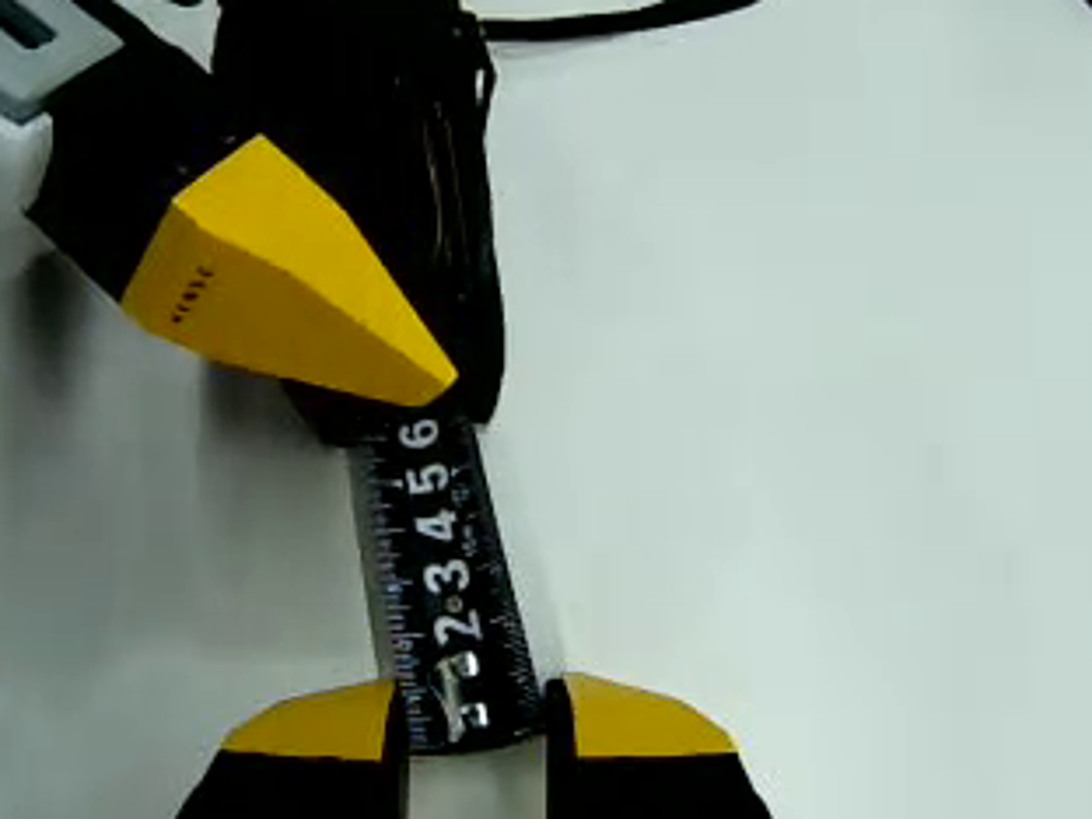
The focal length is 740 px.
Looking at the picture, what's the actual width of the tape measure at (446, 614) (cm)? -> 2.5 cm
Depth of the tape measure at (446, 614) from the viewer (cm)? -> 11.6 cm
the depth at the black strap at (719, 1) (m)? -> 0.253 m
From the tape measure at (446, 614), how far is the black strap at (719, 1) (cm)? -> 23.7 cm
